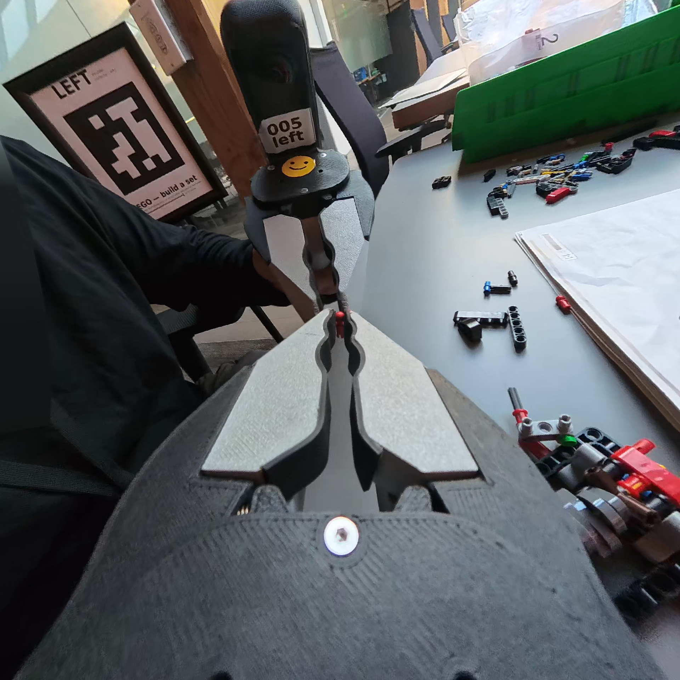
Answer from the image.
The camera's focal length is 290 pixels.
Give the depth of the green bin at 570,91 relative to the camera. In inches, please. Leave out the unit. 14.6
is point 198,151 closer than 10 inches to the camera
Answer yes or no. no
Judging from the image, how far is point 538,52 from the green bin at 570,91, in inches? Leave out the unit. 4.2
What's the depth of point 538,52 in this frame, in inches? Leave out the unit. 16.4
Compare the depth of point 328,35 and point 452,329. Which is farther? point 328,35
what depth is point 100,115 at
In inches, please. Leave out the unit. 22.2
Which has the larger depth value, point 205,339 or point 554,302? point 205,339
